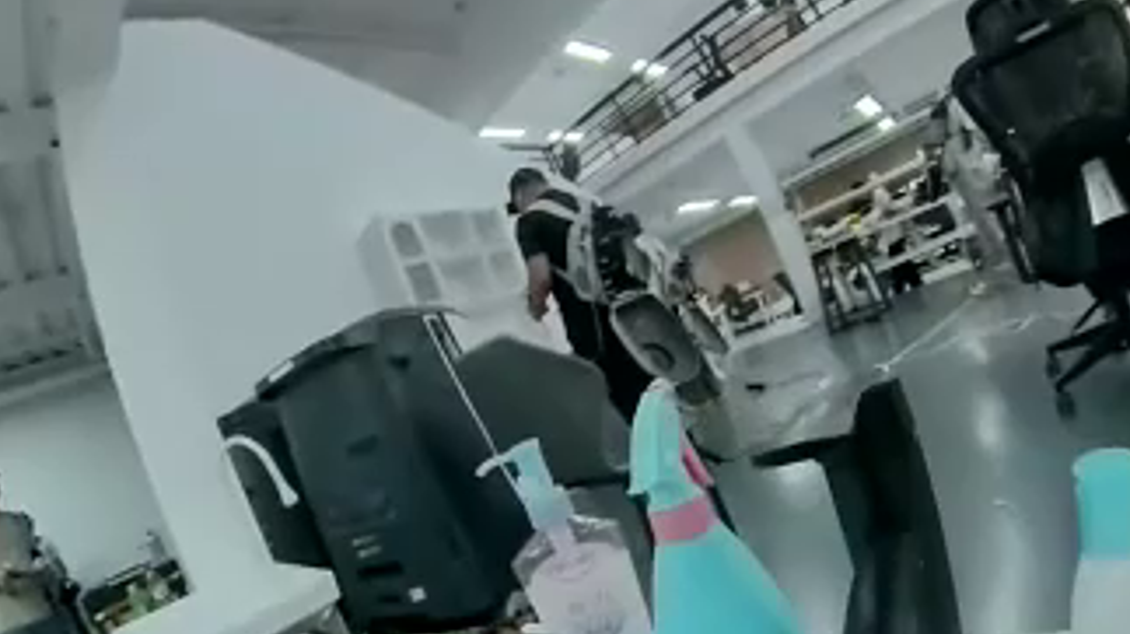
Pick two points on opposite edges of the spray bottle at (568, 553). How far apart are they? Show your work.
Actual size ≈ 7.2 cm
Edge pixels: (516, 574), (621, 534)
Apparent size = √((621 − 516)² + (574 − 534)²) = 112 px
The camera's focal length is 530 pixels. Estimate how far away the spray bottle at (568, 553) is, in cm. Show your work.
Distance = focal length × actual size ÷ apparent size = 530 × 7.2 ÷ 112 = 34.1 cm
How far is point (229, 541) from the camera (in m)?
1.52
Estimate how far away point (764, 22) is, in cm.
499.9
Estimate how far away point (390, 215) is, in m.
3.03
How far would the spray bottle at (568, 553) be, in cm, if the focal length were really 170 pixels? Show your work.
Distance = focal length × actual size ÷ apparent size = 170 × 7.2 ÷ 112 = 10.9 cm
